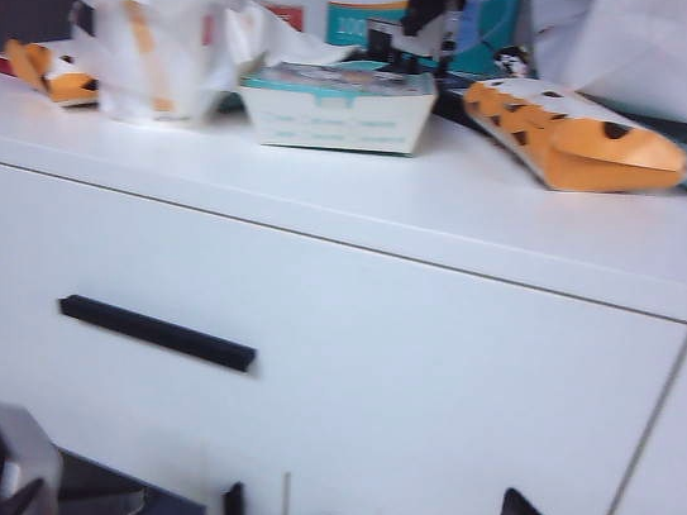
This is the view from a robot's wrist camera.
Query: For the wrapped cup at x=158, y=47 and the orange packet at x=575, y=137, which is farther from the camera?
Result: wrapped cup
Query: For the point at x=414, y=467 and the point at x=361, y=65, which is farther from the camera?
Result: point at x=361, y=65
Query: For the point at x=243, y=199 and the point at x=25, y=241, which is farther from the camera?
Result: point at x=25, y=241
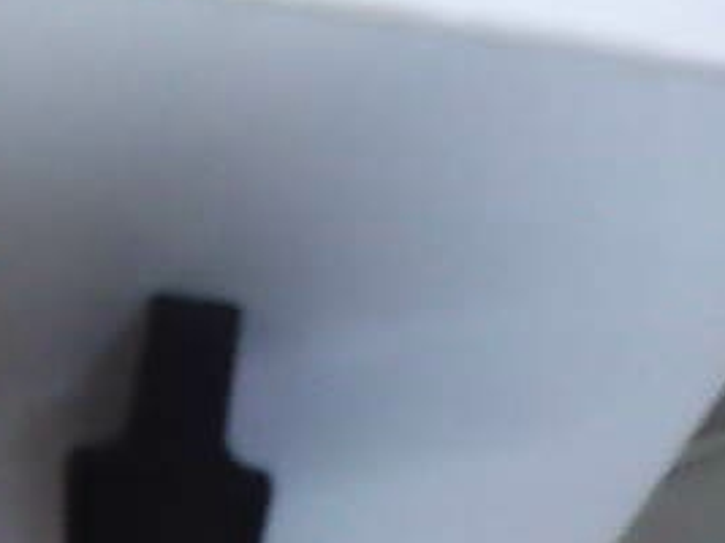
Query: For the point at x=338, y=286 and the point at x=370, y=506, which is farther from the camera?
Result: point at x=370, y=506
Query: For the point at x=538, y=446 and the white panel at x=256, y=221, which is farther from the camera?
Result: point at x=538, y=446
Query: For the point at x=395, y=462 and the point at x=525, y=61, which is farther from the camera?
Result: point at x=395, y=462
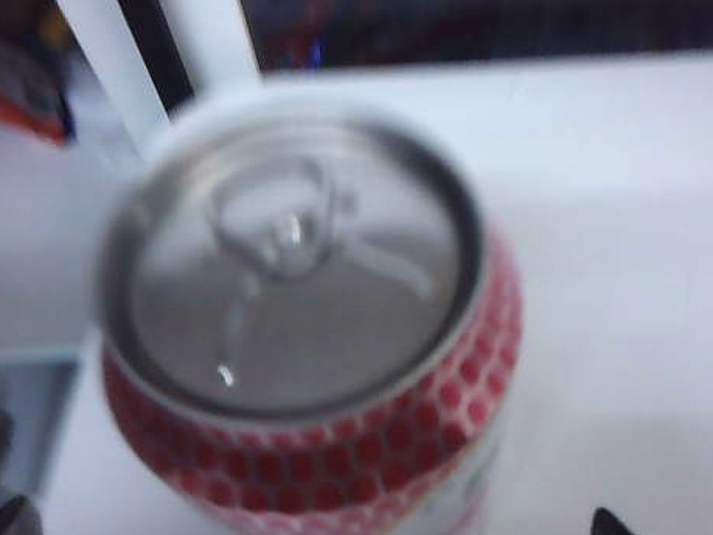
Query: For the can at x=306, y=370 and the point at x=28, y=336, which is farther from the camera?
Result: point at x=28, y=336
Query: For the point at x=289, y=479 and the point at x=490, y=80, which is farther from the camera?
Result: point at x=490, y=80
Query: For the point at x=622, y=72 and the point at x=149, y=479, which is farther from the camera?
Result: point at x=622, y=72
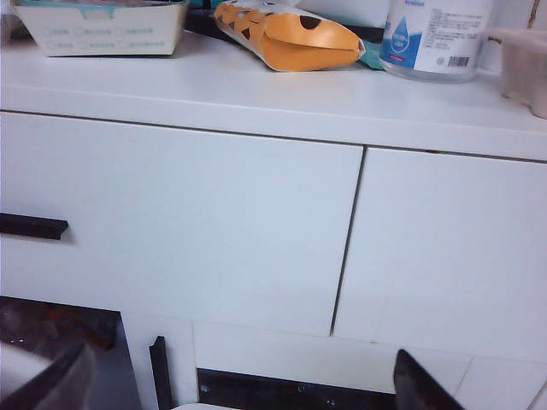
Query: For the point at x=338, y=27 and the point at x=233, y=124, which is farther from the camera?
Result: point at x=338, y=27
